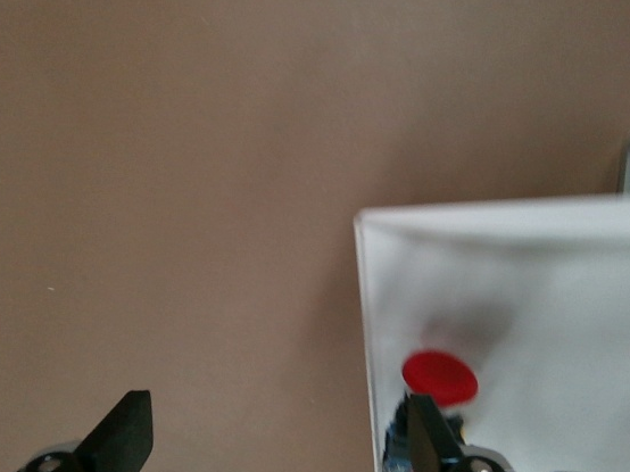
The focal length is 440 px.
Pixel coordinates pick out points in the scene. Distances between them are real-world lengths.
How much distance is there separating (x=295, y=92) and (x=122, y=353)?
335mm

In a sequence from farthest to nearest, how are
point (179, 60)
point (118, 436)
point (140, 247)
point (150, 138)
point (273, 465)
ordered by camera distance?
point (273, 465), point (140, 247), point (150, 138), point (179, 60), point (118, 436)

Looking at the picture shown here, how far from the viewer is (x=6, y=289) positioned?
0.487 m

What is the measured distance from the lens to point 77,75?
0.394 metres

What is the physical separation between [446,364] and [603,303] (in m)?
0.070

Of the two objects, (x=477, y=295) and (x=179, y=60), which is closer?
(x=477, y=295)

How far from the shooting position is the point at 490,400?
0.210m

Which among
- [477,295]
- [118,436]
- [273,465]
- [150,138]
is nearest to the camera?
[118,436]

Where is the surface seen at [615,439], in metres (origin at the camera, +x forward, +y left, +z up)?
(0.212, -0.147, -0.100)

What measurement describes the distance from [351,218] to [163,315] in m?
0.223

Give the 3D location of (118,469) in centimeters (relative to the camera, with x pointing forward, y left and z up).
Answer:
(12.2, 5.6, -6.6)

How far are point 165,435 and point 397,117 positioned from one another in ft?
1.402

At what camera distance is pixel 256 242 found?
0.403 meters

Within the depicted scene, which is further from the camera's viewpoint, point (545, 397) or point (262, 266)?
point (262, 266)

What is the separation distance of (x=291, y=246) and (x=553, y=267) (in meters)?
0.246

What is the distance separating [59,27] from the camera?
38.4 cm

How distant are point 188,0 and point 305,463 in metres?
0.456

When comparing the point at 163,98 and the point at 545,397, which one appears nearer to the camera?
the point at 545,397

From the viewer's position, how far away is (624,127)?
12.42 inches

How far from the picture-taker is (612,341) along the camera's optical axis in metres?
0.193

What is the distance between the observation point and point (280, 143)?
1.223ft

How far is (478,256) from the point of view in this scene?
0.619 feet

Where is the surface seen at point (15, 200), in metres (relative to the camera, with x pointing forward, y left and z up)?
(0.448, 0.308, 0.036)
